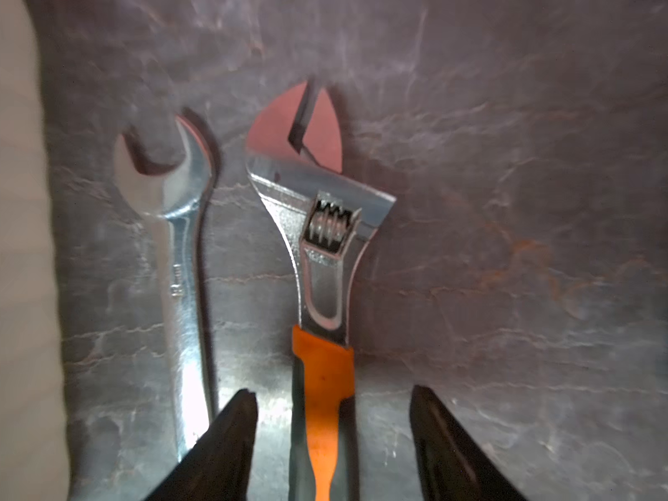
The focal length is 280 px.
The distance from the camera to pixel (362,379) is 11.8 cm.
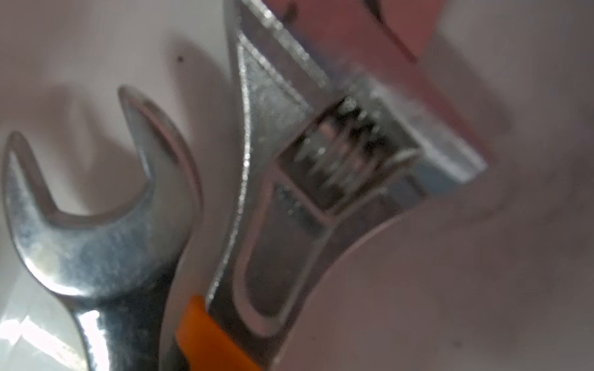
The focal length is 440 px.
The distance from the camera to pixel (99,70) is 8.1 cm.
